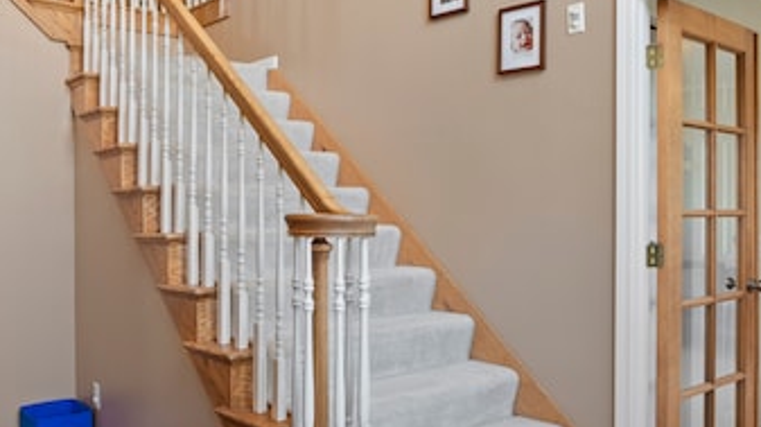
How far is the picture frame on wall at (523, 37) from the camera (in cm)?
283.0
